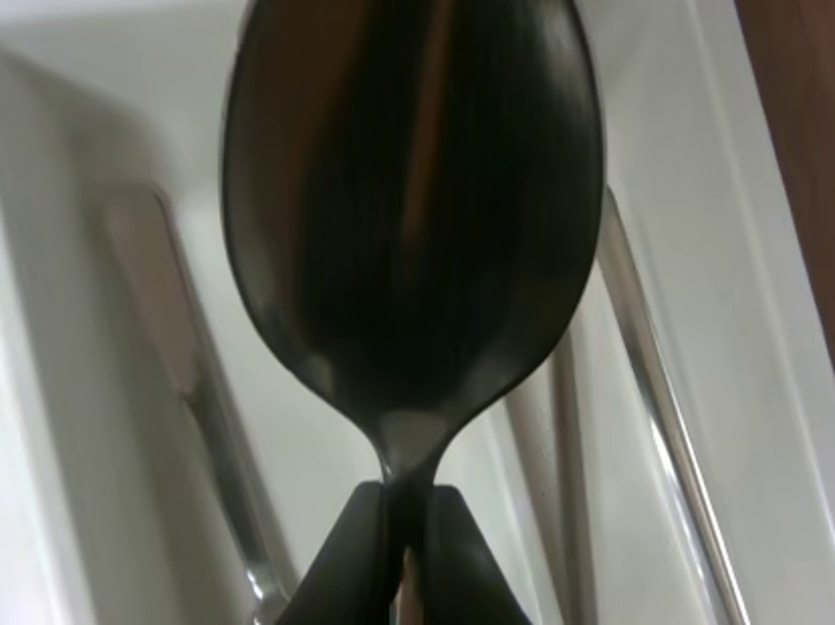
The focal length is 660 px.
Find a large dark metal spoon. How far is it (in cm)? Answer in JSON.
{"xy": [414, 154], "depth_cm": 8.2}
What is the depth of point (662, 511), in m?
0.231
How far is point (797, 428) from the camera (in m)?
0.198
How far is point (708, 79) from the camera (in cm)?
20.0
